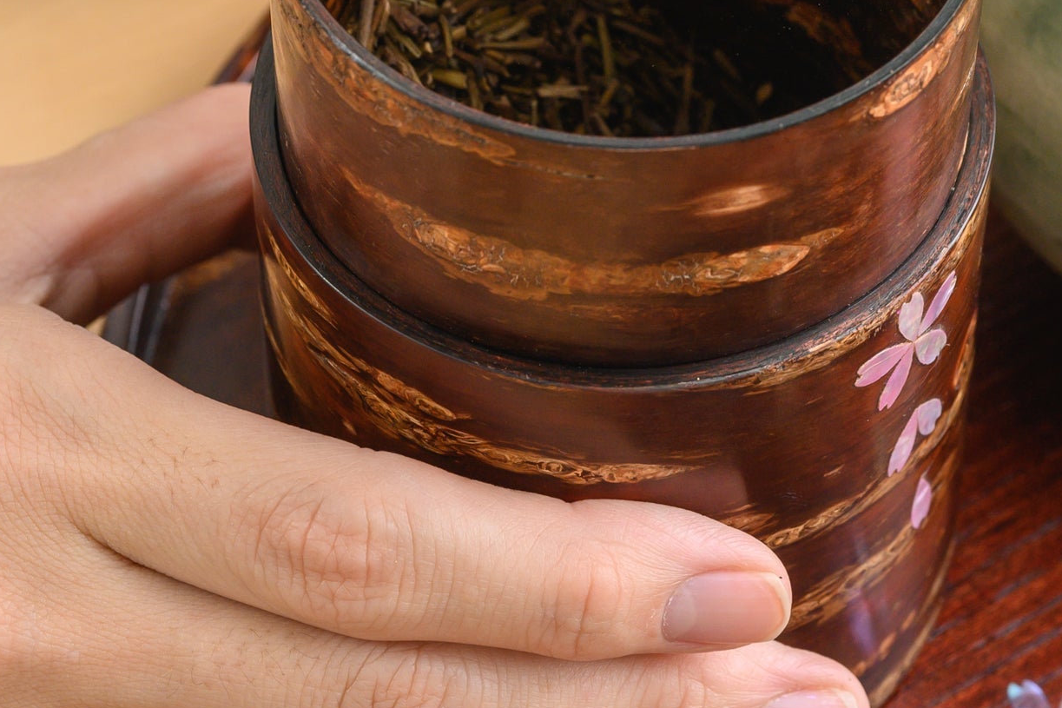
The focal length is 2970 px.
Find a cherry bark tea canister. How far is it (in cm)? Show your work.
Pixel: (683, 428)
Endpoints: (267, 324), (954, 470)
Size in the image = sqrt((954 - 267)**2 + (470 - 324)**2) = 702 px
True size ~ 6.7 cm
Distance = focal length * true size / size in the image = 2970 * 6.7 / 702 = 28.3 cm
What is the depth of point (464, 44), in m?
0.323
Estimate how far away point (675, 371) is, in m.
0.272
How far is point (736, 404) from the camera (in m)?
0.274
